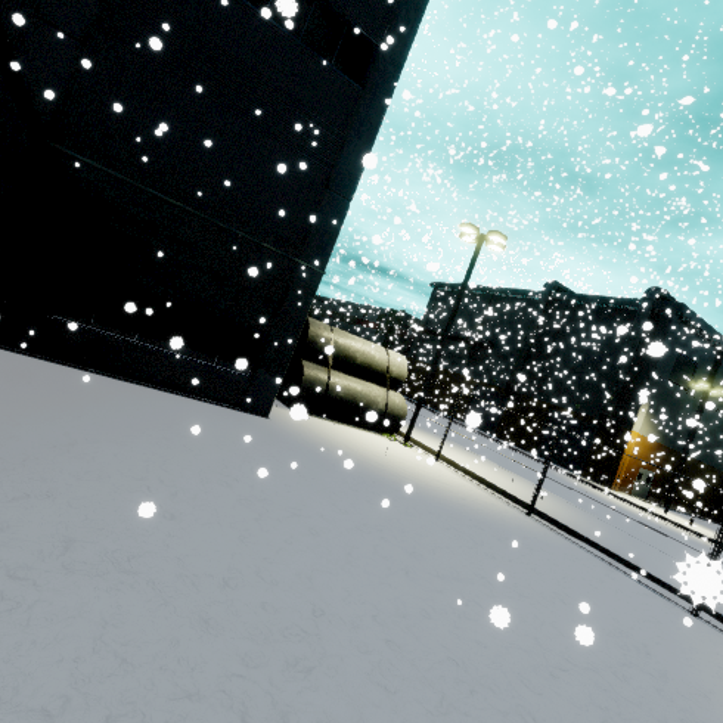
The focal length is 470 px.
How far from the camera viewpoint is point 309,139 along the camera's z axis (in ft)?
47.3

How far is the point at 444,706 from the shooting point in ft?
15.8

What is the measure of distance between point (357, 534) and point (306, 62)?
43.8 ft

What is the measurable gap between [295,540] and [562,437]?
40543 millimetres

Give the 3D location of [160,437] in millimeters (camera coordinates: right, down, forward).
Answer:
(-4022, 1501, 9562)

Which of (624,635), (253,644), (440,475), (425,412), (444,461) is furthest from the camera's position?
(425,412)

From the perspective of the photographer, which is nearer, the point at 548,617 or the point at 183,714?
the point at 183,714

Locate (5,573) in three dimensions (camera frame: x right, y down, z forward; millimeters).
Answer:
(-3173, 1877, 4331)

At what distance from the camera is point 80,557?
4.95m

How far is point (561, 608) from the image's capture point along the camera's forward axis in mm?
8618

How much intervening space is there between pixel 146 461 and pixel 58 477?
5.76 ft

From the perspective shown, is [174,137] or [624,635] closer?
[624,635]

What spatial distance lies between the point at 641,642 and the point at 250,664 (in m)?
7.54

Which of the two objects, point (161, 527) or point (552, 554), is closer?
point (161, 527)

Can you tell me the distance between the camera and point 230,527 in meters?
6.87

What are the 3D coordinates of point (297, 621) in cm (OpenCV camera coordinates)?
(-69, 282, 526)

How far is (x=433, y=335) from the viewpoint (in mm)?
59643

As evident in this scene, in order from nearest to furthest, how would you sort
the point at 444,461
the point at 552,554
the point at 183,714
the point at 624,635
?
the point at 183,714, the point at 624,635, the point at 552,554, the point at 444,461

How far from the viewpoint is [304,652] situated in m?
4.79

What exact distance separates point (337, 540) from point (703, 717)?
18.2 ft

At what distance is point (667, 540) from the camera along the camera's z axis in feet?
76.1

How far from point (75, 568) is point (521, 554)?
30.8 ft

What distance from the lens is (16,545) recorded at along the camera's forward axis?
4.76 metres
